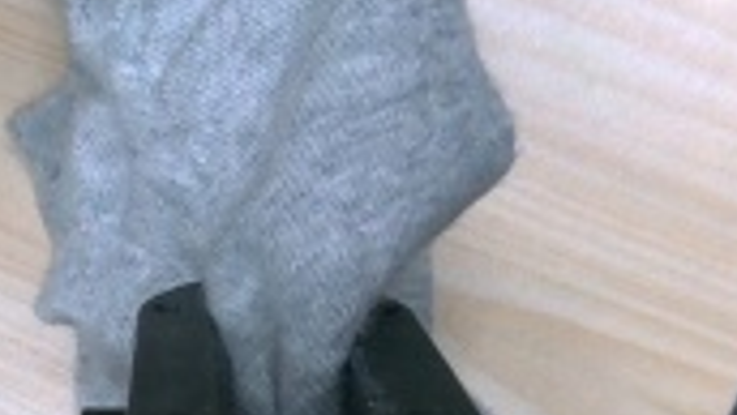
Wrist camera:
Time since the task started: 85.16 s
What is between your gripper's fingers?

a grey knitted fabric item

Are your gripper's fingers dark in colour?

Yes, they are dark.

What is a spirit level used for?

A spirit level is used to check whether a surface is perfectly horizontal or vertical.

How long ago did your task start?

The task started 85.16 s ago.

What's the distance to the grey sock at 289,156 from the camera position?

about 10.4 cm

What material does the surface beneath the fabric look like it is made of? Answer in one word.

wood

